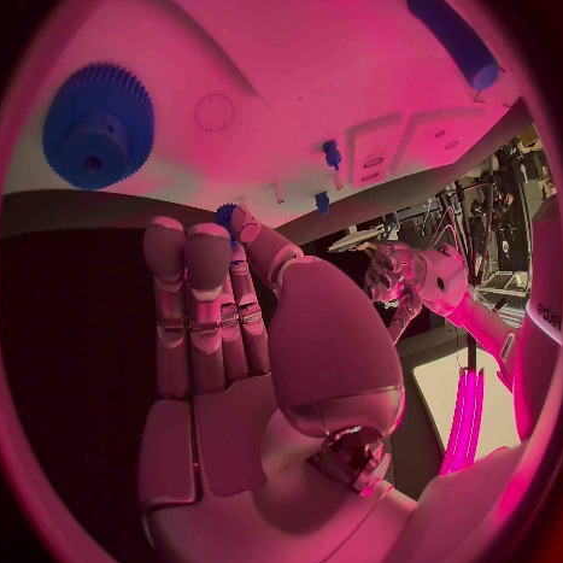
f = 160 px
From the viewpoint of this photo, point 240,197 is 16.5 centimetres away.
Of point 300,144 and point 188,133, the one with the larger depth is point 300,144.
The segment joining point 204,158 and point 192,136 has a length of 2.1 centimetres.
